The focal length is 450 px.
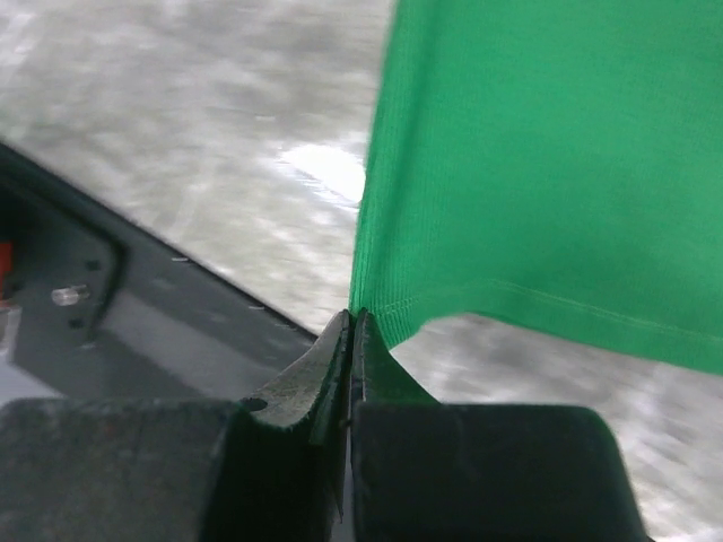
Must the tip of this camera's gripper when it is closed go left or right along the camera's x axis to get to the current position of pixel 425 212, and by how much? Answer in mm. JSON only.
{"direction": "right", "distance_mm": 29}

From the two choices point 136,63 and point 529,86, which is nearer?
point 529,86

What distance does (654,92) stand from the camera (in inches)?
6.28

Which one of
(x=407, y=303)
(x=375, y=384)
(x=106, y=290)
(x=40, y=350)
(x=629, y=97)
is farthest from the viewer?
(x=40, y=350)

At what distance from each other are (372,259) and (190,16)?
133mm

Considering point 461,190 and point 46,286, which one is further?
point 46,286

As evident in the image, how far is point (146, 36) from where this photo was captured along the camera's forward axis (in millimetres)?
199

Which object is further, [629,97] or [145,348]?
[145,348]

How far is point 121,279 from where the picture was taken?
23.8 centimetres

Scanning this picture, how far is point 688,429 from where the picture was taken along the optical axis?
0.195m

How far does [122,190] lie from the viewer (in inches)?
8.87

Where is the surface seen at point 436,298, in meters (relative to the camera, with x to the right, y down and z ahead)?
(0.030, 0.013, 0.201)

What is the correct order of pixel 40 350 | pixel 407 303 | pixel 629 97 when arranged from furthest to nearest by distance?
1. pixel 40 350
2. pixel 407 303
3. pixel 629 97

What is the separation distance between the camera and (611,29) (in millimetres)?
157

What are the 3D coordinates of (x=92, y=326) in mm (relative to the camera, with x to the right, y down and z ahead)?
(-155, 32, 245)

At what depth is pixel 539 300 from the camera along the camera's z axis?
195 millimetres

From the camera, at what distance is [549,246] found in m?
0.186

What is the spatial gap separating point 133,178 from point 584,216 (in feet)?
0.694

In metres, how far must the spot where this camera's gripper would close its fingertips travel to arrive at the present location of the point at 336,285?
0.066

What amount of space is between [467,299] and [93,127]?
0.201 meters

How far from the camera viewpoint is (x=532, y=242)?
0.188 metres

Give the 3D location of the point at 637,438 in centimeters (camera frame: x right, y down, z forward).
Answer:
(12.3, 7.8, 20.2)

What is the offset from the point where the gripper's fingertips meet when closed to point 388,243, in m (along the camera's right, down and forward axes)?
(0.013, -0.030, 0.051)

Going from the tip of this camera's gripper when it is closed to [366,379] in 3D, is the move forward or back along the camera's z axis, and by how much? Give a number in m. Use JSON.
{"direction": "back", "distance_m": 0.061}

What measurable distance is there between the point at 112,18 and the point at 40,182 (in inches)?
3.77

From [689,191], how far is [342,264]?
143 mm

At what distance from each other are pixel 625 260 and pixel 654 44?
0.080 m
